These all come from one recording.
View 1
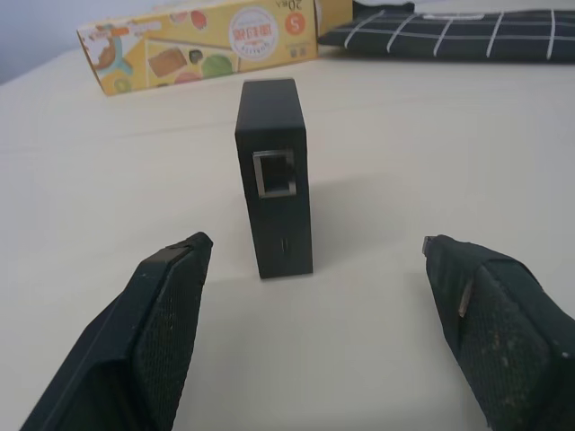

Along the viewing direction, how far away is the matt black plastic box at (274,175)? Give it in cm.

approx. 10.0 cm

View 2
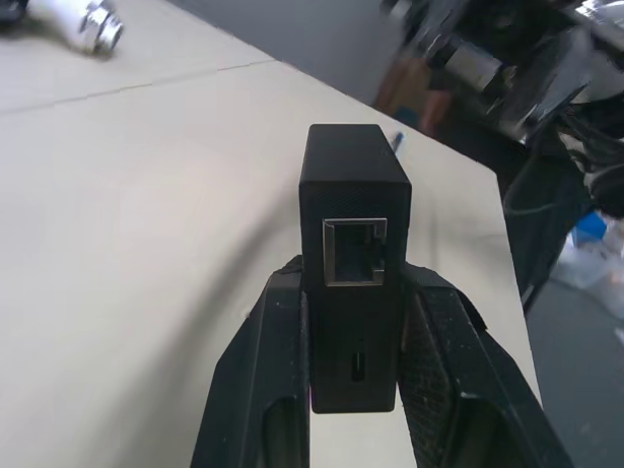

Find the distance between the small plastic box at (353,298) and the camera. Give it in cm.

approx. 8.0 cm

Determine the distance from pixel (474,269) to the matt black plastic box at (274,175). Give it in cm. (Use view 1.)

approx. 5.5 cm

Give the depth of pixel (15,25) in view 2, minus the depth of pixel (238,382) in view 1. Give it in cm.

28.0 cm

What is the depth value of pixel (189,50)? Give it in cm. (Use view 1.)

approx. 33.0 cm

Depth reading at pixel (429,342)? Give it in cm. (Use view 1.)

approx. 9.7 cm

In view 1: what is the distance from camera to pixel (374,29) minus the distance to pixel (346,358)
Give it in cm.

approx. 23.2 cm

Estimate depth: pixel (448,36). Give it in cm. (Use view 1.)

approx. 30.2 cm

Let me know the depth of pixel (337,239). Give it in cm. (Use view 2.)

approx. 7.7 cm

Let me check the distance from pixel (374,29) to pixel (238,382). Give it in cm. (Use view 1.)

approx. 33.8 cm

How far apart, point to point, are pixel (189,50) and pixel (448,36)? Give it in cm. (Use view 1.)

approx. 23.3 cm

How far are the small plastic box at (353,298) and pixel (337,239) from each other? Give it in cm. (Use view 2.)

approx. 1.3 cm

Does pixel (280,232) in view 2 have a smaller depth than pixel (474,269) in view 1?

no

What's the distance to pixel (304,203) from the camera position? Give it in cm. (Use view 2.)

approx. 7.6 cm

